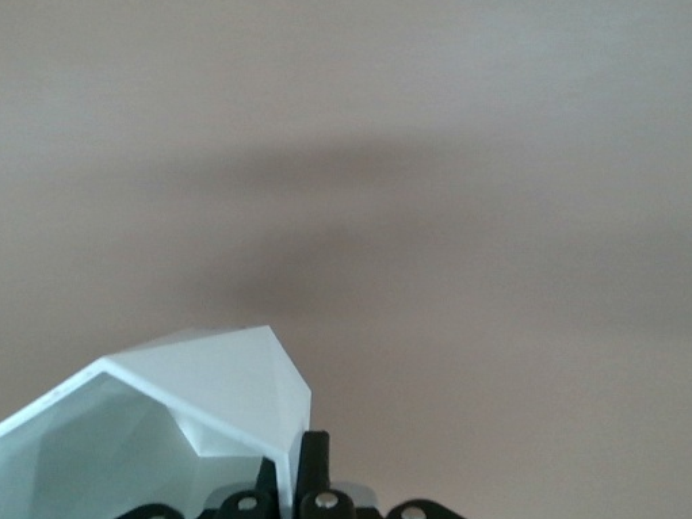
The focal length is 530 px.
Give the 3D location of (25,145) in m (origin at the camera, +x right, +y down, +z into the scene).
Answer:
(-0.252, -0.089, 0.404)

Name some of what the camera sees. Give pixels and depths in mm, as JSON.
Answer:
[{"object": "cup", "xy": [127, 455], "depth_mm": 163}]

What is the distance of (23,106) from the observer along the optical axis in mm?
395

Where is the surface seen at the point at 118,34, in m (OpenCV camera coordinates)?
(-0.161, -0.159, 0.367)

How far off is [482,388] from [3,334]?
0.42 metres

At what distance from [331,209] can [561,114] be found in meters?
0.16

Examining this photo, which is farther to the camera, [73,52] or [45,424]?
[73,52]

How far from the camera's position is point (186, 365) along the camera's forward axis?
148 mm

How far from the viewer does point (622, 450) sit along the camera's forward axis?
1.261 ft

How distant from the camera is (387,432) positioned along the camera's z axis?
16.37 inches

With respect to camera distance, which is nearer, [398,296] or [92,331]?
[398,296]

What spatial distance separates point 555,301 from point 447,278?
0.07 m

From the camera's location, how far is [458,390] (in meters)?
0.40

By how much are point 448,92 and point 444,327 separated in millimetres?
162

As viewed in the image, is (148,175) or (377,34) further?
(148,175)

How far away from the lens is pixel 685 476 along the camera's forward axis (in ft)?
1.25

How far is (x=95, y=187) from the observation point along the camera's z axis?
1.322ft

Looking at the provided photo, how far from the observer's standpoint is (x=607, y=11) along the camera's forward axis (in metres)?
0.31
